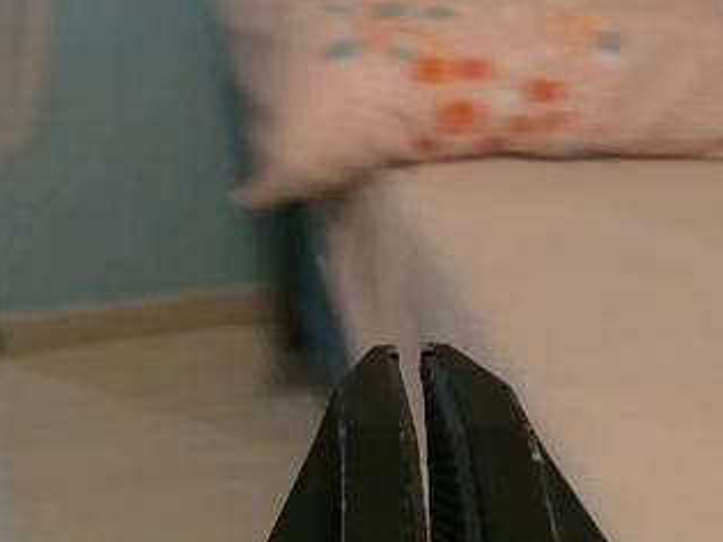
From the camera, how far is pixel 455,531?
80 millimetres
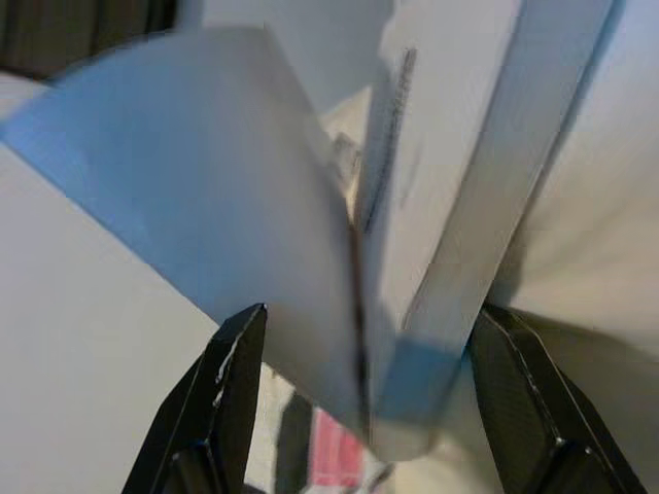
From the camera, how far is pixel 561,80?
71 millimetres
